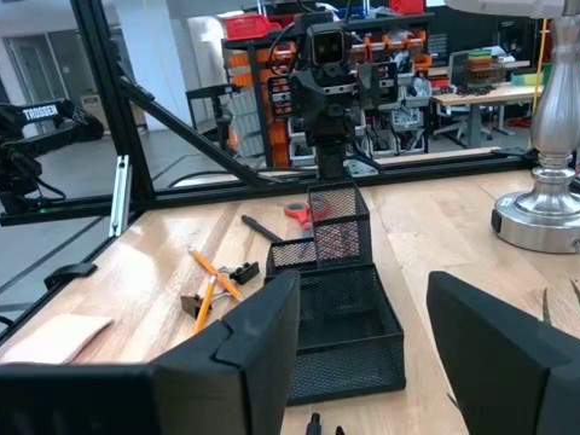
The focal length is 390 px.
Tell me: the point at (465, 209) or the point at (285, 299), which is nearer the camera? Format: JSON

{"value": "point at (285, 299)"}

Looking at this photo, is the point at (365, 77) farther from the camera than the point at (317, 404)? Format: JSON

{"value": true}

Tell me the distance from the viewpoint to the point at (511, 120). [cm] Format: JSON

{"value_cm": 437.1}

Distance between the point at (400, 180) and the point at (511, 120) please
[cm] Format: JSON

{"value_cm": 452.8}

